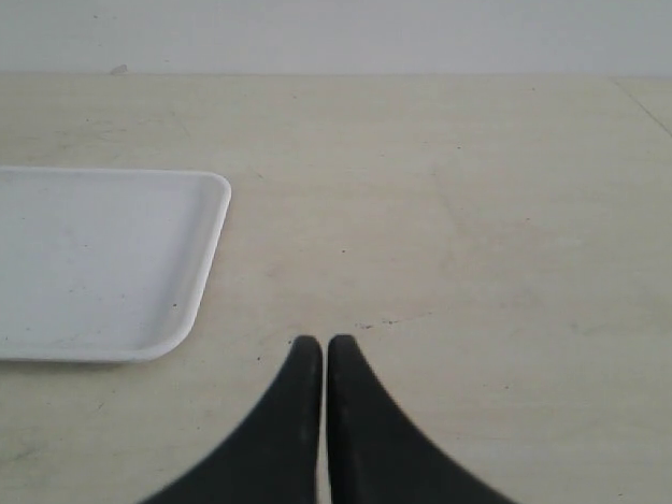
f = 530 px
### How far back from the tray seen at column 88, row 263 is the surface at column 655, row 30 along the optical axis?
20.9 cm

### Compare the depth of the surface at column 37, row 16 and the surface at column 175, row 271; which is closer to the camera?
The surface at column 175, row 271

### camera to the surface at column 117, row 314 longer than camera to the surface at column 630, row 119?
No

